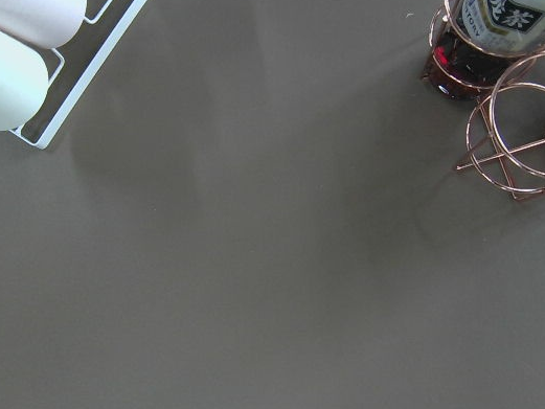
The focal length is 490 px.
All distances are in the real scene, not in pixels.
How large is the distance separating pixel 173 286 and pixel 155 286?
0.017 m

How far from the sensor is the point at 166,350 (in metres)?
0.436

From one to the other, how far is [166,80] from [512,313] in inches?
14.84

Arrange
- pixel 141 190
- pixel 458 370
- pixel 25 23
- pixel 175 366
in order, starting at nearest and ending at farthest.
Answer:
pixel 25 23, pixel 458 370, pixel 175 366, pixel 141 190

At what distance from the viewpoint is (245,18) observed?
473 millimetres

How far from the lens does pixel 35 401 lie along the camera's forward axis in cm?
44.5

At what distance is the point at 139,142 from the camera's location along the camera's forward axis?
46.8cm

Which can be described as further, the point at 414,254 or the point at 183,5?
the point at 183,5

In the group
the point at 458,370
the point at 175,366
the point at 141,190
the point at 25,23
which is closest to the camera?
the point at 25,23

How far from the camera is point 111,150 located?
471 millimetres

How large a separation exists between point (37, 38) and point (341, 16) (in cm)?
26.2

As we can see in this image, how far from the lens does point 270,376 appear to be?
421mm

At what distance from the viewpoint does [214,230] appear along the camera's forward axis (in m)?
0.447

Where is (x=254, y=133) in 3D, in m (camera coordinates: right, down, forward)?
(-0.016, -0.066, 0.455)

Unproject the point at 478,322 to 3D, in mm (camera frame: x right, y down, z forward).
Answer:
(176, 101, 405)

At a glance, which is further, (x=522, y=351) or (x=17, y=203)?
(x=17, y=203)

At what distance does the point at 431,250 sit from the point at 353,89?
162mm

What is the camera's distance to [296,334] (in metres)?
0.424

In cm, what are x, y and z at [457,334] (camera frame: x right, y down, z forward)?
(15.8, 11.1, 40.6)

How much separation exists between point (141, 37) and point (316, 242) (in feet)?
0.859

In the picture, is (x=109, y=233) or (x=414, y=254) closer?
(x=414, y=254)

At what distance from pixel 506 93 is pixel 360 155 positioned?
141 mm

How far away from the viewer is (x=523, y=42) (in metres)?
0.307
